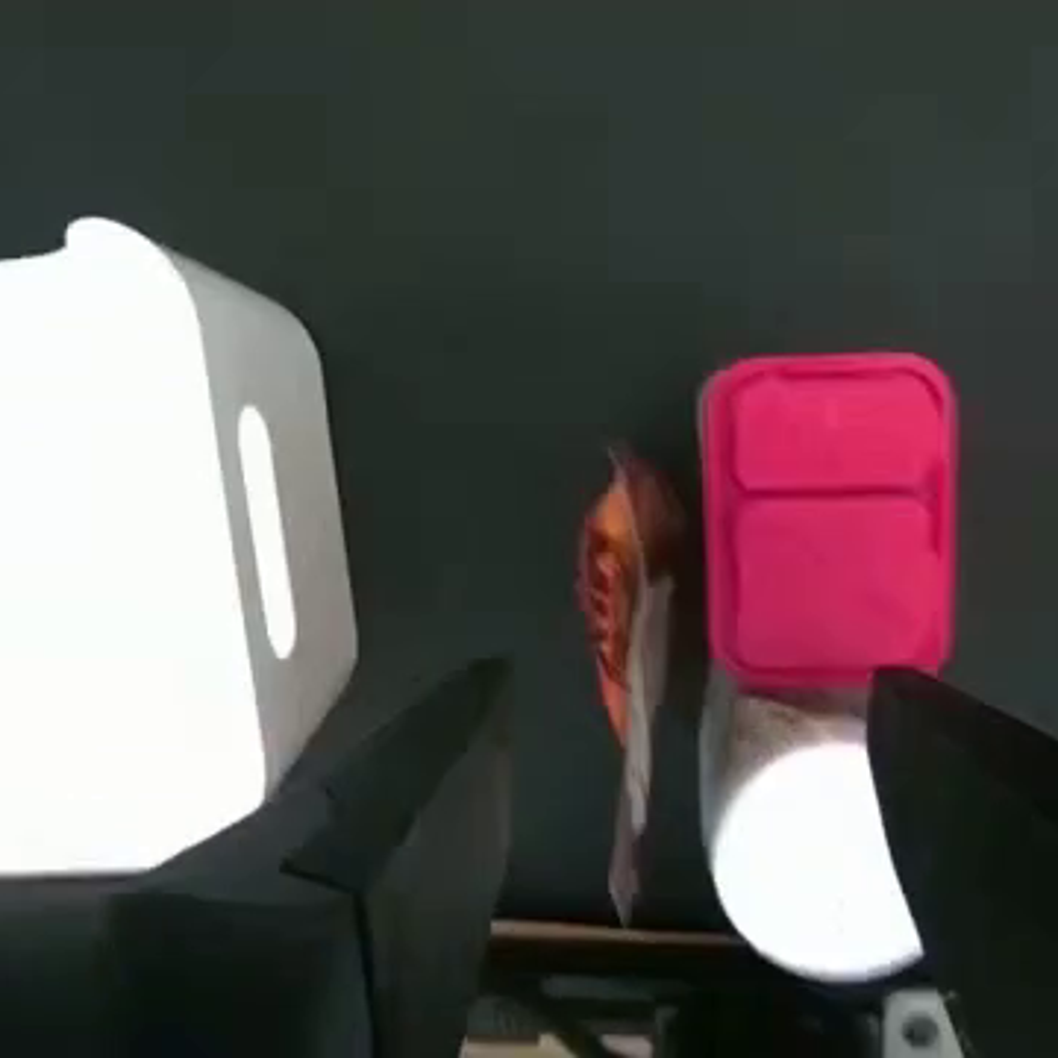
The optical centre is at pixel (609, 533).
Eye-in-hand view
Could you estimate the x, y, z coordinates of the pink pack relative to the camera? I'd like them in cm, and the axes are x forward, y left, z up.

(18.2, -4.1, 2.0)

